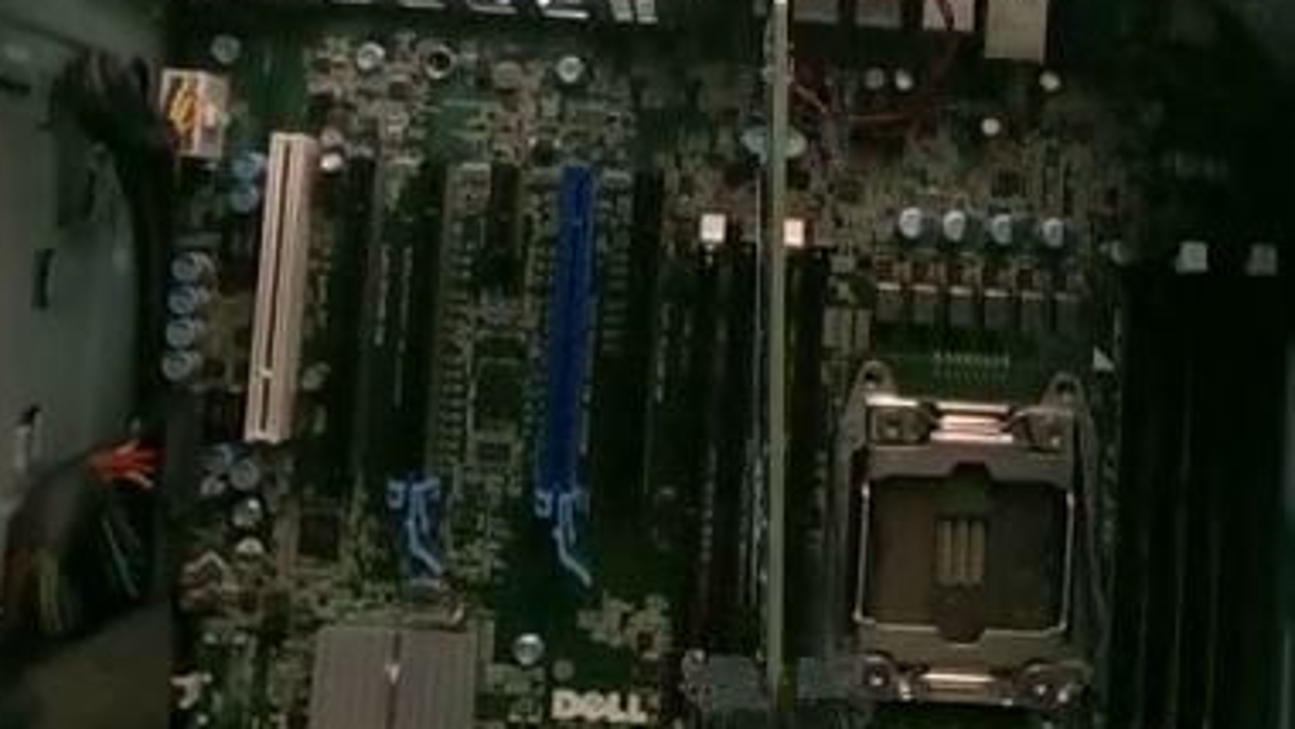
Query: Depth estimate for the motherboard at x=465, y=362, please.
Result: ~38.6 cm
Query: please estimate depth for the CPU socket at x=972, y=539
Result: ~38.3 cm
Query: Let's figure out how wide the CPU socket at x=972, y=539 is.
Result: ~7.1 cm
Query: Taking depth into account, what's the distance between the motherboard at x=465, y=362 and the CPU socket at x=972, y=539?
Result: ~15.4 cm
